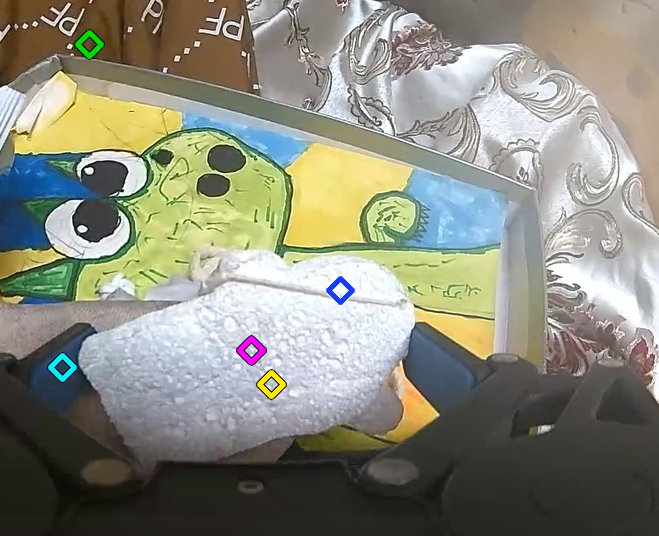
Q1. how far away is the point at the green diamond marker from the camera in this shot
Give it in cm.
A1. 34

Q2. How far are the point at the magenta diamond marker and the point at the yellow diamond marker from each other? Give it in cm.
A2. 1

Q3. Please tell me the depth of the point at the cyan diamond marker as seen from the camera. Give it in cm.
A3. 10

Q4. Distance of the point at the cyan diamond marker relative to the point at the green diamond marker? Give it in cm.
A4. 34

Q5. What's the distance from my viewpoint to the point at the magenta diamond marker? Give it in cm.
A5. 12

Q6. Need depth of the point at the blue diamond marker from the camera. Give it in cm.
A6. 13

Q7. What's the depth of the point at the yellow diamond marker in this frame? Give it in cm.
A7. 12

